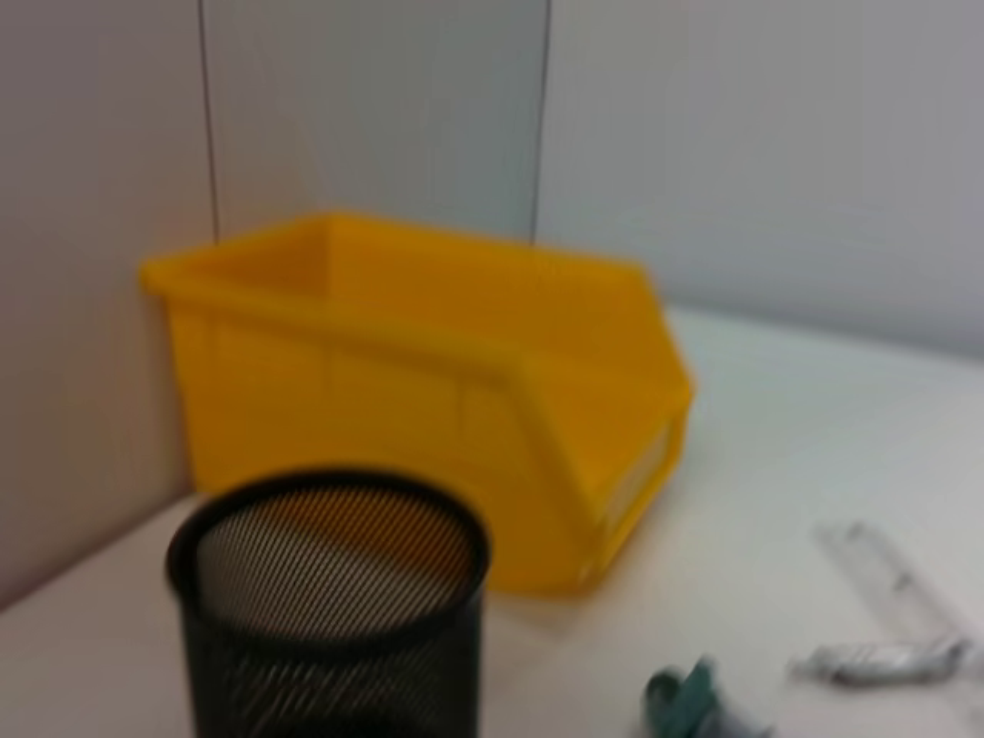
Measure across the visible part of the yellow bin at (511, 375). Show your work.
Actual size ≈ 23.7 cm
Opposite edges: (175, 354), (680, 448)
Size in pixels = sqrt((680 - 175)^2 + (448 - 354)^2) = 514 px
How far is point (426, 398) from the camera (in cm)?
36.4
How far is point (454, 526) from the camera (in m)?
0.268
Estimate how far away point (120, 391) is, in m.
0.409
